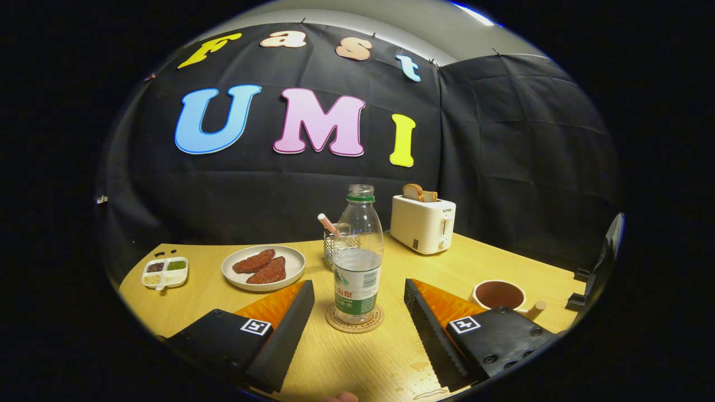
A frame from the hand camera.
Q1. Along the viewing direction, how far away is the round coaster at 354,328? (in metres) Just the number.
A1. 0.209

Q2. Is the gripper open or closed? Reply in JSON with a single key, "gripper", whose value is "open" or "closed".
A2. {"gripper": "open"}

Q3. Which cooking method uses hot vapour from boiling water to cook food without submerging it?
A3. Steaming

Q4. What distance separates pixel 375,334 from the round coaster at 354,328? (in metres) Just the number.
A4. 0.032

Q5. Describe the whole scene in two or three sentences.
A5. A fisheye view shows a light wood-toned table with a clear bottle, a plate of reddish-brown meat-like pieces, a toaster holding bread, a cup and a small sectioned dish. Two gripper fingers with orange parts reach in from the bottom of the view. Behind the table, colourful letters spelling "Fast UMI" hang on black fabric.

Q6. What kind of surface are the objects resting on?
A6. They are resting on a light wooden-looking tabletop.

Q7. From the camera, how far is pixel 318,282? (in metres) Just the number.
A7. 0.326

